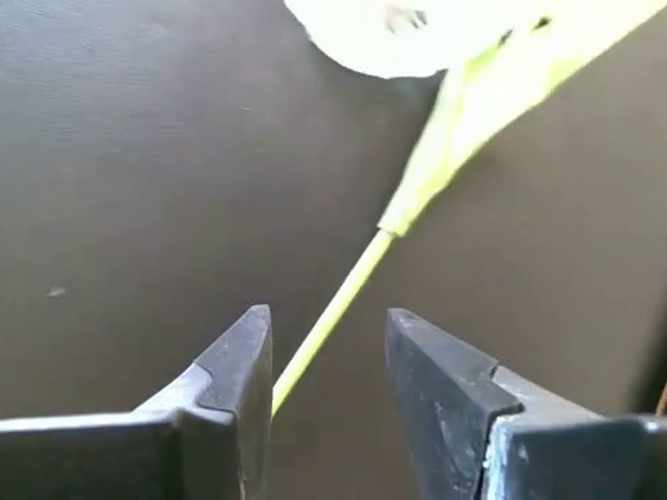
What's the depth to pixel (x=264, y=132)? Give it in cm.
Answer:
It's roughly 14.9 cm from the lens.
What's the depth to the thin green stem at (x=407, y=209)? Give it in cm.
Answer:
It's roughly 14.8 cm from the lens.
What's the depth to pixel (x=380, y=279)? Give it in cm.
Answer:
It's roughly 15.3 cm from the lens.
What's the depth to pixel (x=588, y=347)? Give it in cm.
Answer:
It's roughly 16.6 cm from the lens.
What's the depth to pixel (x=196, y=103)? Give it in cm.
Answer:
It's roughly 14.5 cm from the lens.
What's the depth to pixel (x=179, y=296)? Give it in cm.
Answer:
It's roughly 14.2 cm from the lens.
